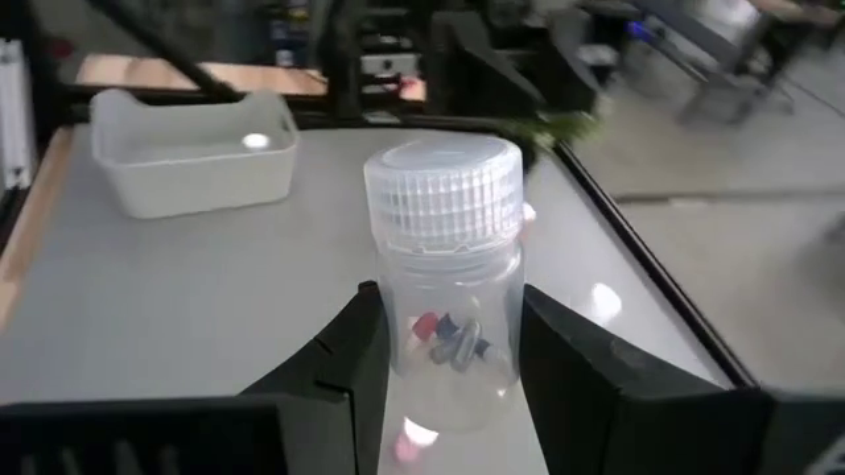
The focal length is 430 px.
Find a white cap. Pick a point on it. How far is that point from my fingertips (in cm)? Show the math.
Where the fingertips would meet: at (460, 307), depth ≈ 10.9 cm
White cap: at (444, 182), depth ≈ 7.8 cm
Ahead = object depth - fingertip depth = 7.8 - 10.9 = -3.1 cm
Right of the fingertips ≈ -0.6 cm
Down from the fingertips ≈ -2.8 cm
Straight-line distance = sqrt(ahead^2 + right^2 + down^2) = sqrt((-3.1)^2 + (-0.6)^2 + (-2.8)^2) = 4.2 cm
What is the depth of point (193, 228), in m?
0.459
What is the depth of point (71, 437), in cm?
3.5
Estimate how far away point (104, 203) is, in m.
0.453
